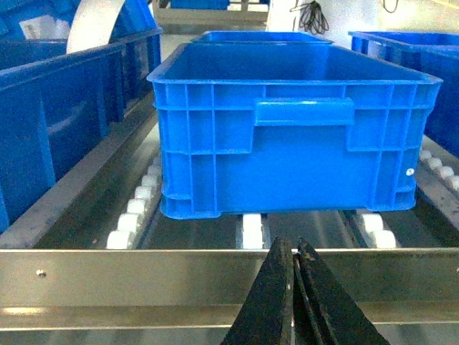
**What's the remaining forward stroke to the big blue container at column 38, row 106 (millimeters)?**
Something like 331 millimeters.

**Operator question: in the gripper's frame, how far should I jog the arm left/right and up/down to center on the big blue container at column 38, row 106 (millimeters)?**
The gripper should go 272 millimeters left and 103 millimeters down.

